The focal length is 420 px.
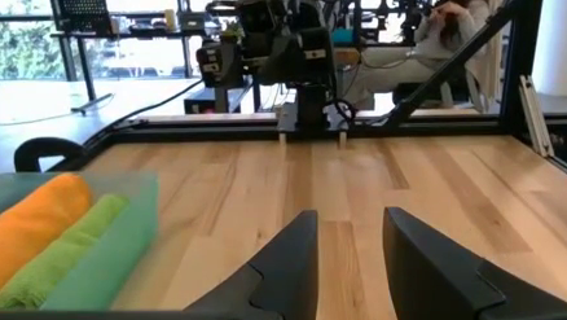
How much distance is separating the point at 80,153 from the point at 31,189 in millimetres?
193

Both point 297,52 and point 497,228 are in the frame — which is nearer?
point 497,228

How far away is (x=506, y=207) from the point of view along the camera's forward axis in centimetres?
47.2

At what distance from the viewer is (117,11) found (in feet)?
11.47

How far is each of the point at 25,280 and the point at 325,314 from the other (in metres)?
0.22

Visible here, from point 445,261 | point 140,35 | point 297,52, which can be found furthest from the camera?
point 140,35

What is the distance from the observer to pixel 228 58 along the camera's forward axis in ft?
1.79

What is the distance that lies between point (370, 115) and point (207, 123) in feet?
0.98

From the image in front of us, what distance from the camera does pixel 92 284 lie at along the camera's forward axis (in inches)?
12.42

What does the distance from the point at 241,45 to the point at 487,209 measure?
14.35 inches

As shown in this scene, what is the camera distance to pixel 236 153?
2.167 feet

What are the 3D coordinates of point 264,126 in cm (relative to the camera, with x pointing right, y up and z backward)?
(-3.2, 6.0, -75.0)

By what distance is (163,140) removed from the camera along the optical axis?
73.0 centimetres

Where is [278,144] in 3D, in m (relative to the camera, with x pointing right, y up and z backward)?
(-0.006, 0.026, -0.693)

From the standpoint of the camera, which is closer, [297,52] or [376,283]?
[376,283]

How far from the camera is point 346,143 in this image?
0.70m

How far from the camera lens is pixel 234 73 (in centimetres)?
55.2

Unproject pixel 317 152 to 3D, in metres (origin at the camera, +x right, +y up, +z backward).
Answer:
(0.055, 0.012, -0.657)

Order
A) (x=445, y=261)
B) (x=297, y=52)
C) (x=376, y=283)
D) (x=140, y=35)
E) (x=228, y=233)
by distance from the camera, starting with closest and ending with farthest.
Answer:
(x=445, y=261), (x=376, y=283), (x=228, y=233), (x=297, y=52), (x=140, y=35)

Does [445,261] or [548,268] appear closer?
[445,261]

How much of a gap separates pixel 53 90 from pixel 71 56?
37.0 cm

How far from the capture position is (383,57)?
180.8 cm

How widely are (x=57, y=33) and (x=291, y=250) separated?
3776 millimetres
